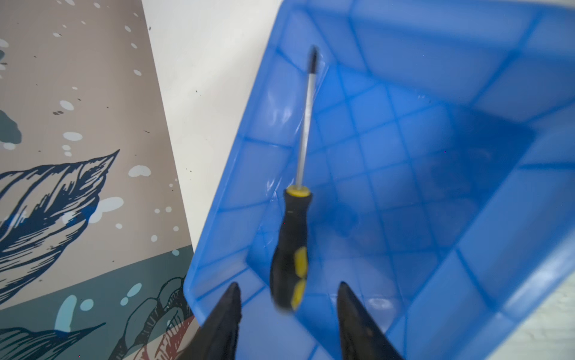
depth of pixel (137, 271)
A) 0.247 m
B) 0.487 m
A
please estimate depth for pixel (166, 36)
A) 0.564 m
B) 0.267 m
B
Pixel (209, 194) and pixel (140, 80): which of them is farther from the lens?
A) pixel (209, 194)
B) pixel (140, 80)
B
